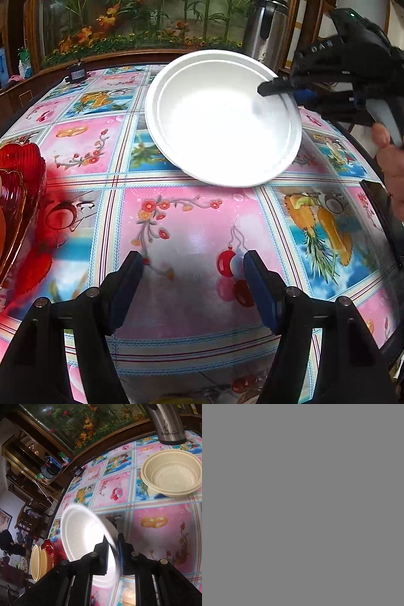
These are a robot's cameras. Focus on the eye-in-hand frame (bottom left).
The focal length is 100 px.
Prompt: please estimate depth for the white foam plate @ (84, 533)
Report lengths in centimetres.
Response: About 20.1cm

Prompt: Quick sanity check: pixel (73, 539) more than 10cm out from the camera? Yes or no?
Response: Yes

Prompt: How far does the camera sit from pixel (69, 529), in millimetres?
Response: About 200mm

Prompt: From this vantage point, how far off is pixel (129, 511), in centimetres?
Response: About 21.0cm

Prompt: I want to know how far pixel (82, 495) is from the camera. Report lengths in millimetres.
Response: About 396mm

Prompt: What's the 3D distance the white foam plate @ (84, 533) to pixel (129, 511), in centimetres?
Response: About 11.2cm

